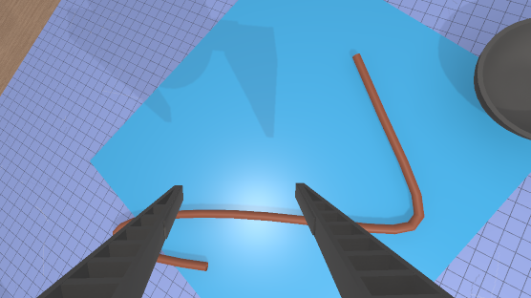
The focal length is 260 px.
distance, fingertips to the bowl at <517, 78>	213 millimeters
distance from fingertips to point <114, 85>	177 millimeters
